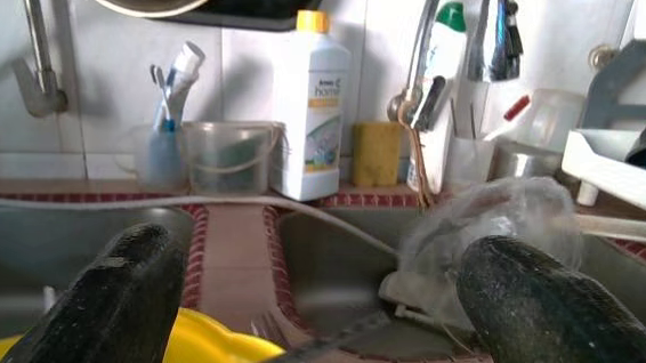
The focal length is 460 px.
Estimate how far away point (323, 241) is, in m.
0.609
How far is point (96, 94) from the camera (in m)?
0.608
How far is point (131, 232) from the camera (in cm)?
9.5
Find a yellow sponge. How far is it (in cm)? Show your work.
Pixel: (377, 139)
Edges: (376, 185), (377, 123)
Apparent size = √((377 - 376)² + (185 - 123)²) = 62 px
Actual size ≈ 8.9 cm
Depth = focal length · actual size / apparent size = 460 · 8.9 / 62 = 66.0 cm
